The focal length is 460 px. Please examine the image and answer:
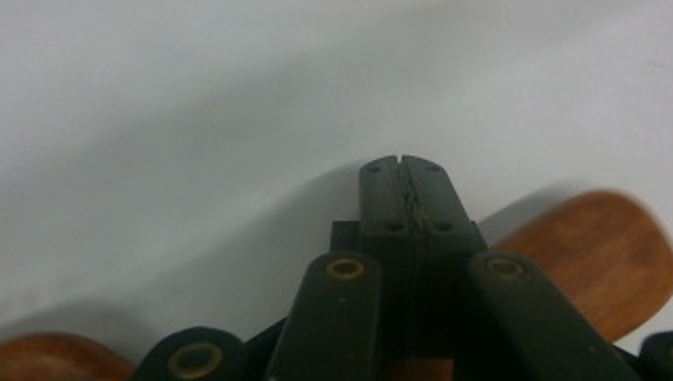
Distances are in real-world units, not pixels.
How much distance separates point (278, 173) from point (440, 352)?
59mm

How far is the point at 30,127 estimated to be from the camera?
0.114 metres

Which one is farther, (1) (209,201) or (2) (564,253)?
(1) (209,201)

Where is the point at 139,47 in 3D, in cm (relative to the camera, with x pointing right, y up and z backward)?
(-5.2, 3.8, -12.1)

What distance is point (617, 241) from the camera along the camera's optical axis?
0.086 metres

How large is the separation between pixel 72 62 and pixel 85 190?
0.115 feet

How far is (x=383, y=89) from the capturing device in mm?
121

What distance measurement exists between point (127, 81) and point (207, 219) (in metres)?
0.043

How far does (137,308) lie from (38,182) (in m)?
0.039

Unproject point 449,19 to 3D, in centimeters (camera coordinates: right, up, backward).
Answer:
(3.2, 4.9, -12.8)

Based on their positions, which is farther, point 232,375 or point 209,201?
point 209,201

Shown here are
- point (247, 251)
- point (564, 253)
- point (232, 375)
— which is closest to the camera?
point (232, 375)

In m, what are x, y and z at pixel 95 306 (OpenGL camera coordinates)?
(-0.054, -0.026, -0.105)

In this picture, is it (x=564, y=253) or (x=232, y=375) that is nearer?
(x=232, y=375)

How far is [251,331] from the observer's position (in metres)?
0.105

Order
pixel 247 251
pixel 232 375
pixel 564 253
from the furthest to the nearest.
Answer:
1. pixel 247 251
2. pixel 564 253
3. pixel 232 375

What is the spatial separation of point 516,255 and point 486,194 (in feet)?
0.151

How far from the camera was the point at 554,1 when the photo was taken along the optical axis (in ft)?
0.430

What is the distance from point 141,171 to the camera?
0.370 feet

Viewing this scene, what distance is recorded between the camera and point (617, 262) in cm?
8.4

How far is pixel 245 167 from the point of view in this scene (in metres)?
0.114

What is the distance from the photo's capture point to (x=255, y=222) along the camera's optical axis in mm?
111

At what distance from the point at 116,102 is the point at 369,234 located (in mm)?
81
